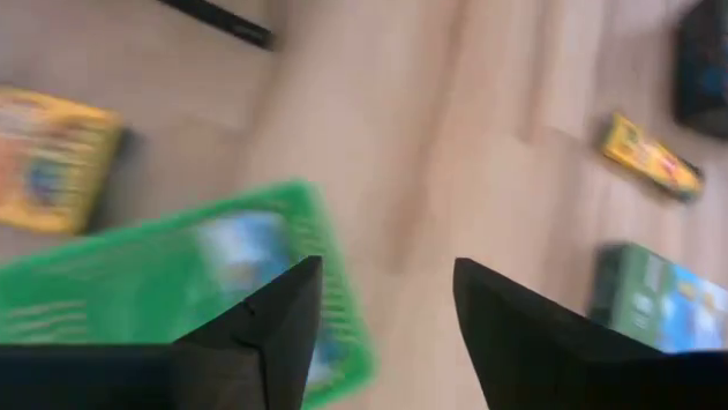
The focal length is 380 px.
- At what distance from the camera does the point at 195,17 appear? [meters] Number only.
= 0.264
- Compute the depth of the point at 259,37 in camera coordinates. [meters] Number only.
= 0.271
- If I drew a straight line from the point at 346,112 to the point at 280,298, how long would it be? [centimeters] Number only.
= 22.2
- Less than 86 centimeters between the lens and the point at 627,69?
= Yes.
